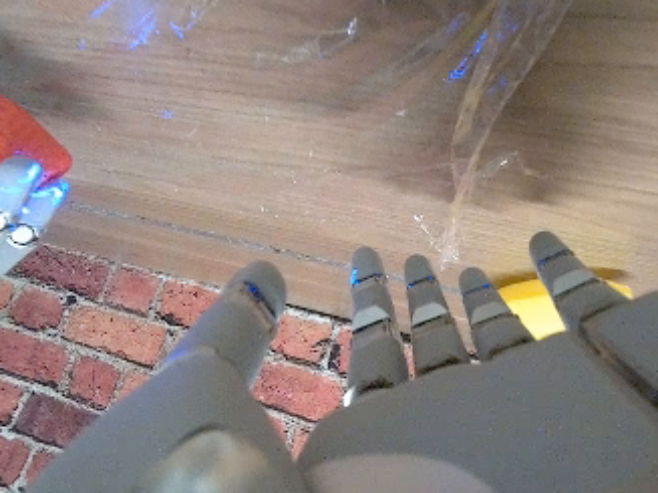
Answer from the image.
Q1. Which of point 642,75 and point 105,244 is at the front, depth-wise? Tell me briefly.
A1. It's point 642,75.

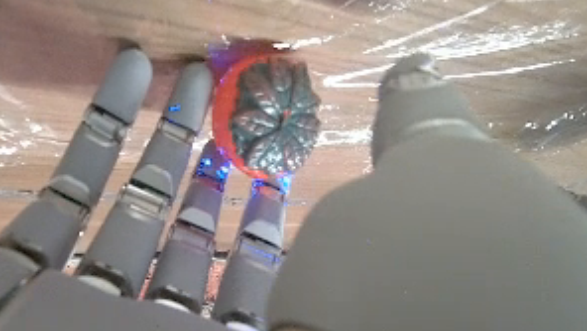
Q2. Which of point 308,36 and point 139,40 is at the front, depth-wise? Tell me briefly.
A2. It's point 139,40.

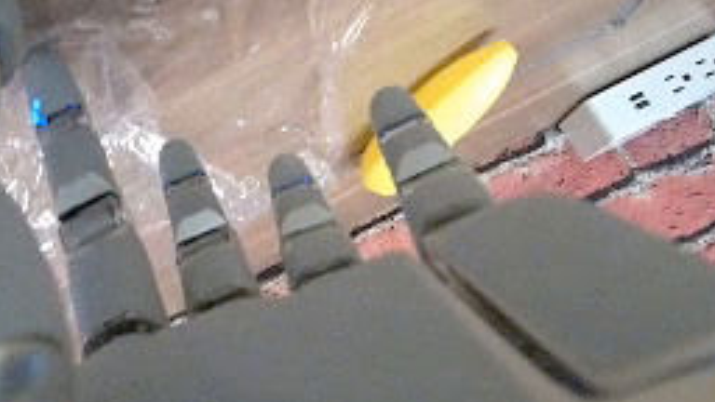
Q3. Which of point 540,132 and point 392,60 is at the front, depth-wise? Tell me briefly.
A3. It's point 392,60.

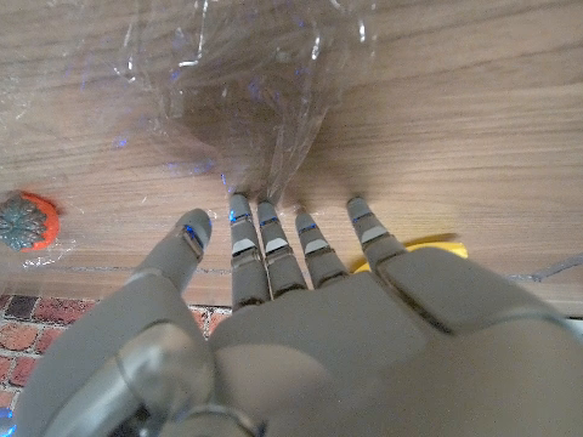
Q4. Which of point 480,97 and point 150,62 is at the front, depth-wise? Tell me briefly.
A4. It's point 150,62.

